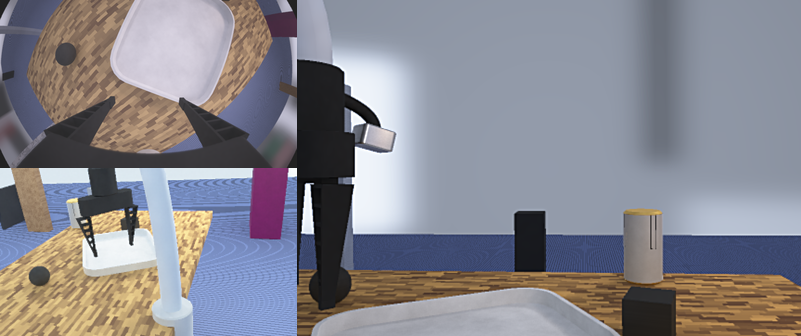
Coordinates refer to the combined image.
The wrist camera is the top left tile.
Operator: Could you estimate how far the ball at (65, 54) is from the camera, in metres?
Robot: 0.158
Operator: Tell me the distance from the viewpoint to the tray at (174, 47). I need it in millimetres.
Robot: 204
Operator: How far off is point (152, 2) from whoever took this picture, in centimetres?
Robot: 17.6
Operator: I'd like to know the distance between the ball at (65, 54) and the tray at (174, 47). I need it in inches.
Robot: 9.4
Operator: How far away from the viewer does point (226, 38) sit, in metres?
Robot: 0.190
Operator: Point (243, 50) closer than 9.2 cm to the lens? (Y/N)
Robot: N.
